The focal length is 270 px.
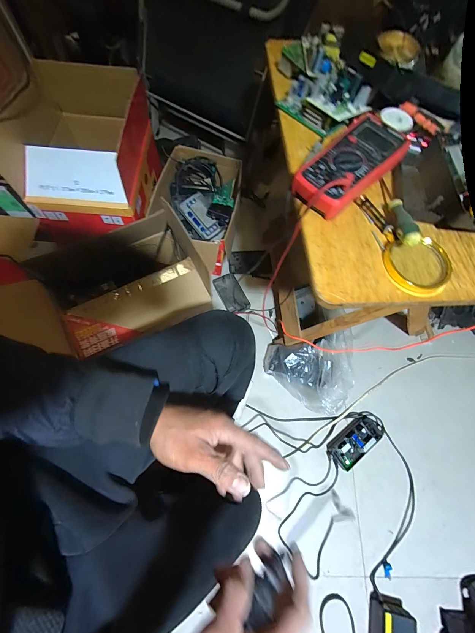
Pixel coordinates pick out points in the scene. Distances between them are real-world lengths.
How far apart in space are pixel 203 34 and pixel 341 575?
1.554 meters

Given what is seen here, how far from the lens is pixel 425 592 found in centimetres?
66.3

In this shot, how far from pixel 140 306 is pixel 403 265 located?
512mm

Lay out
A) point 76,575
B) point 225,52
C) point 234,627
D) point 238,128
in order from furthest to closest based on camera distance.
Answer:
point 238,128
point 225,52
point 76,575
point 234,627

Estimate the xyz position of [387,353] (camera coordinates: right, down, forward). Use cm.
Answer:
(50.8, 12.5, 89.9)

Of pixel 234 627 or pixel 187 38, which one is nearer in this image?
pixel 234 627

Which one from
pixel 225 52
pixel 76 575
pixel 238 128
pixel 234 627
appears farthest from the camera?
pixel 238 128

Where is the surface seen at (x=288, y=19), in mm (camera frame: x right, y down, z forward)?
(139, -808, 725)

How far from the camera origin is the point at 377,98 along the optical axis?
1.564 feet

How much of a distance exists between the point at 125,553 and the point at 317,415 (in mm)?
617

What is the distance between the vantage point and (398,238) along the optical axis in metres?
0.383

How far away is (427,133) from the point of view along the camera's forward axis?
0.469 metres

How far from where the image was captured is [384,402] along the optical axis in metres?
0.846

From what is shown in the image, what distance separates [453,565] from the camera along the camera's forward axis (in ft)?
2.255

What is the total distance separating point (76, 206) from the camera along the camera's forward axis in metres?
0.723

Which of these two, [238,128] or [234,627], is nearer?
[234,627]

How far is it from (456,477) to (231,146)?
56.04 inches

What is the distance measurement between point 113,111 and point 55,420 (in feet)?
3.098

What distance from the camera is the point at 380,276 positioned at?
0.372m

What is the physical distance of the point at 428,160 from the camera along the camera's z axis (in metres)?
0.430

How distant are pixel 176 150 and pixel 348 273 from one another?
0.841m

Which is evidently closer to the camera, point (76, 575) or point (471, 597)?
point (76, 575)

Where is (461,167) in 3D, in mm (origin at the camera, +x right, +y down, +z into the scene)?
(342, -228, 407)
